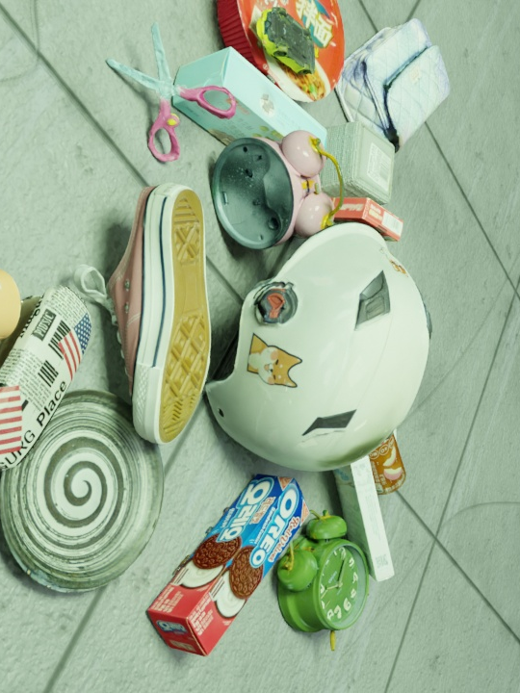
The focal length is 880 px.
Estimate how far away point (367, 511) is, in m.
1.07
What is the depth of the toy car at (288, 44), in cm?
95.2
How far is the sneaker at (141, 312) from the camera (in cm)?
82.1
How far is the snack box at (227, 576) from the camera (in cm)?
91.8
